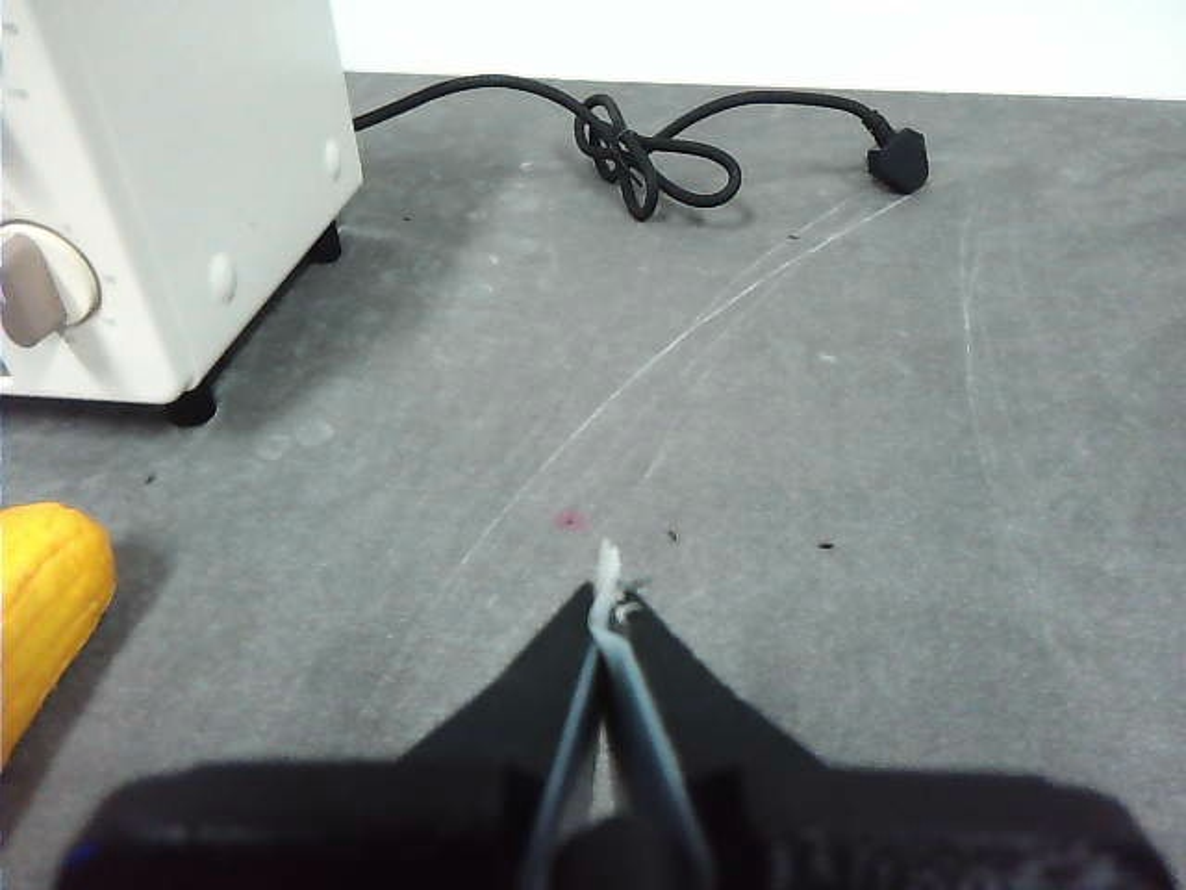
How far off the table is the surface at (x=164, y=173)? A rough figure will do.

around 10 cm

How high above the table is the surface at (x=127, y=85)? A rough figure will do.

around 13 cm

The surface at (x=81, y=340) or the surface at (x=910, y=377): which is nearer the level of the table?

the surface at (x=910, y=377)

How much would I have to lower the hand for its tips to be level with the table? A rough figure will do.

around 10 cm

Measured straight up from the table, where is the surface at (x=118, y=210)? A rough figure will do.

around 10 cm

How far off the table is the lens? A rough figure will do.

around 21 cm

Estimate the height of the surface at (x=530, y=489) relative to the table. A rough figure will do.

around 0 cm

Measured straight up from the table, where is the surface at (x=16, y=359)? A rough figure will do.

around 5 cm

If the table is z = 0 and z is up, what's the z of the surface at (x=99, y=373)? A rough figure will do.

around 4 cm

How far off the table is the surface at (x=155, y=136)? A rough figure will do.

around 11 cm

